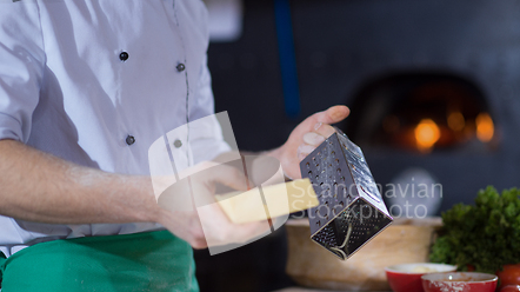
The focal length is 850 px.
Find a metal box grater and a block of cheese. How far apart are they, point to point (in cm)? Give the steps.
Metal box grater: at (344, 197), depth ≈ 106.8 cm
Block of cheese: at (268, 201), depth ≈ 104.0 cm
Difference across the image ≈ 9.4 cm
Depth difference = 106.8 - 104.0 = 2.8 cm
Straight-line distance = √(difference across the image² + depth difference²) = √(9.4² + 2.8²) = 9.8 cm
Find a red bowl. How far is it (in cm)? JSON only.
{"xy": [459, 289], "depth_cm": 123.5}
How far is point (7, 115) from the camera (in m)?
1.066
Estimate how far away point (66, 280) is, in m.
1.128
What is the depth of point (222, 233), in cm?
100.1
